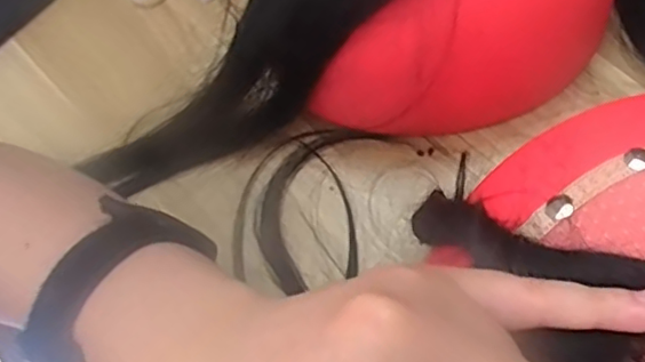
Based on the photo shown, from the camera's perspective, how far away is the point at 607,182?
8.35 inches

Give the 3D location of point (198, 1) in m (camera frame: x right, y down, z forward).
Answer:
(-0.073, -0.111, 0.409)

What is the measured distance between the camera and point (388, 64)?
10.95 inches

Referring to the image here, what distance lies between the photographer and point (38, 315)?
0.252m

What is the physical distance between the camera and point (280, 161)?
0.363m

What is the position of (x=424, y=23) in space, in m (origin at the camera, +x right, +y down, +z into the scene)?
(0.043, -0.065, 0.264)

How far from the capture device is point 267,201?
0.358 metres

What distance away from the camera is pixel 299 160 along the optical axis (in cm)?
36.1

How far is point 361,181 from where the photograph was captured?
1.151ft

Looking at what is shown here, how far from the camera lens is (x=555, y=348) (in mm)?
203

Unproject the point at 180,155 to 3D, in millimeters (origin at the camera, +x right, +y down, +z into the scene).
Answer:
(-71, -15, 364)

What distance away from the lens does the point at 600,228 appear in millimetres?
206
